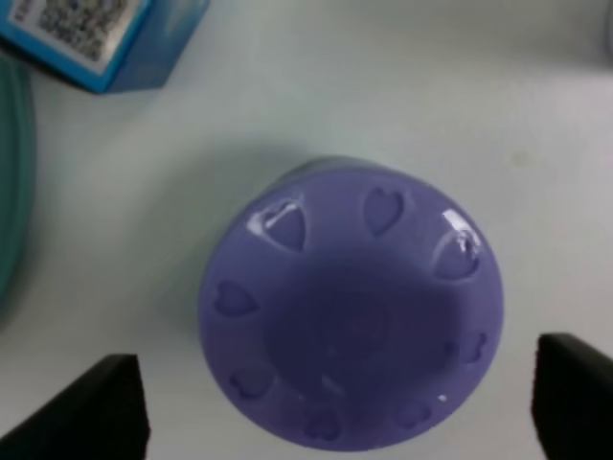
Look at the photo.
(1) Distance from camera to the spot at <458, 97>: does it exceed 32 centimetres?
Solution: No
(2) Tell me the distance from the viewpoint to the spot at <157, 245>. No need to be exact. Write numbers in words.
Solution: Seventeen centimetres
(3) Is the separation between the spot at <587, 59> and the camera under 6.7 centimetres?
Solution: No
(4) How far away does the spot at <130, 182> sit from the point where this was shot? No need to be exact. Write numbers in words.
Solution: Sixteen centimetres
(5) Measure how far the spot at <136, 287> and the spot at <130, 182> are from each other. No need to be exact. Write numbers in words.
Solution: Three centimetres
(6) what is distance of the spot at <556, 296> to the camera
No need to be exact. Write numbers in words.
Solution: Eighteen centimetres
